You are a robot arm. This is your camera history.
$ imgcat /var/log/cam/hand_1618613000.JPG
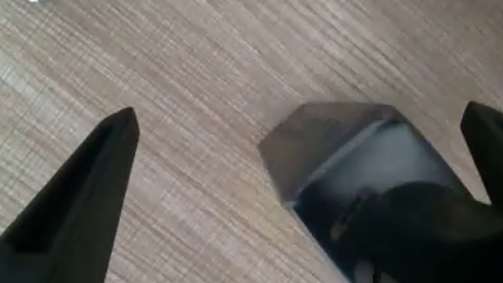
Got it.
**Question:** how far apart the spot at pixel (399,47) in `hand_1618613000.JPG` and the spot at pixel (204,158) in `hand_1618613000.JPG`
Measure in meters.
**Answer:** 0.095 metres

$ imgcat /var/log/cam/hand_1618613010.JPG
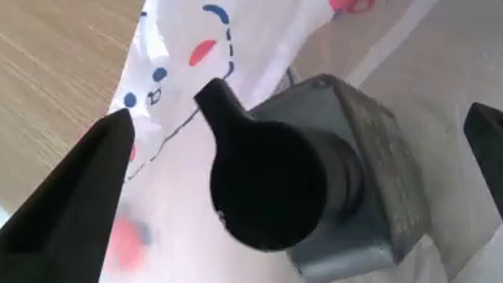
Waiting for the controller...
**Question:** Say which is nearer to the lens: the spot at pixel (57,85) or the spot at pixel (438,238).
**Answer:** the spot at pixel (438,238)

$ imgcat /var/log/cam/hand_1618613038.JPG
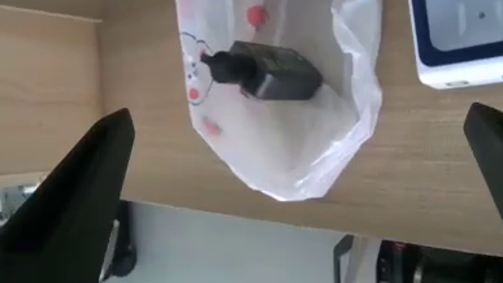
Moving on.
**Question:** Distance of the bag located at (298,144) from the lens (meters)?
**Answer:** 0.464 metres

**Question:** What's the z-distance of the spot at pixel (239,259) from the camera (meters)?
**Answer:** 1.622 metres

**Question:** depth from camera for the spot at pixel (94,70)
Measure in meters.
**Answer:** 0.794 metres

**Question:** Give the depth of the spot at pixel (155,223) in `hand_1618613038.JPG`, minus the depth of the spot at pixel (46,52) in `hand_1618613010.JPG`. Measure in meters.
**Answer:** 1.634 metres

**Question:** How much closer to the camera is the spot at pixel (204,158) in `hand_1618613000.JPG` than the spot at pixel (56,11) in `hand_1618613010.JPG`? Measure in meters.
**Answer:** 0.147 metres

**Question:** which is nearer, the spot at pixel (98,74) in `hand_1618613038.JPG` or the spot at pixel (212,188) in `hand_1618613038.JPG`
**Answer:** the spot at pixel (212,188) in `hand_1618613038.JPG`

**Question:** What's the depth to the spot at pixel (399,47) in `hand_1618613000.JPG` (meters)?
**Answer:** 0.179 metres

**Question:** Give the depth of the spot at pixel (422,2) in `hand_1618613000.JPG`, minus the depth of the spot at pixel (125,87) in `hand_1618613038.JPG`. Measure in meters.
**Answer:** -0.560 metres

